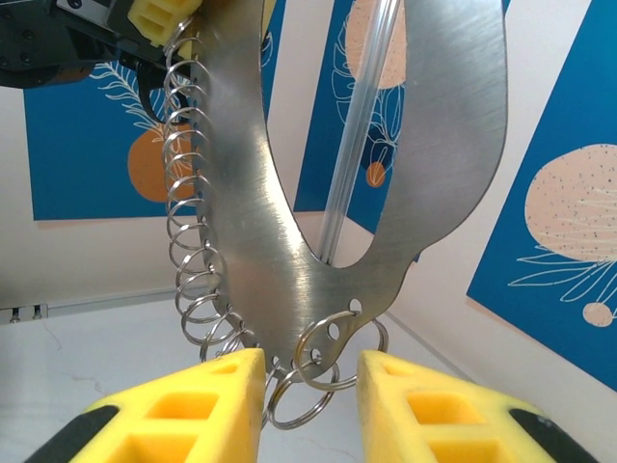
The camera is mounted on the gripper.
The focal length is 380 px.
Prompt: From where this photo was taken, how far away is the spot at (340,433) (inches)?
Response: 20.7 inches

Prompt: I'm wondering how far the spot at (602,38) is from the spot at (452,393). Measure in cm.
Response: 66.6 centimetres

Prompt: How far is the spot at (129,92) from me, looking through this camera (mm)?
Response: 627 millimetres

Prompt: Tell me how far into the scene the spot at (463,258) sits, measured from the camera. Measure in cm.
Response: 71.7 centimetres

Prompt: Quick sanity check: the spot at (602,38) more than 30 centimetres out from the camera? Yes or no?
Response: Yes

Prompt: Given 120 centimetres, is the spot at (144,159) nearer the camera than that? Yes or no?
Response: Yes

